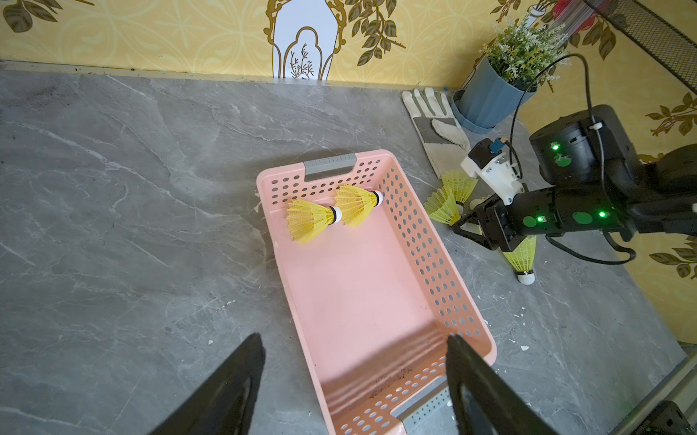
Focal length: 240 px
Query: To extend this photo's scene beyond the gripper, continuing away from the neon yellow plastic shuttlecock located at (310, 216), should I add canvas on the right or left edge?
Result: right
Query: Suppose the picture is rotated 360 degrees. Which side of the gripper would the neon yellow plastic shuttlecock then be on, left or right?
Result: left
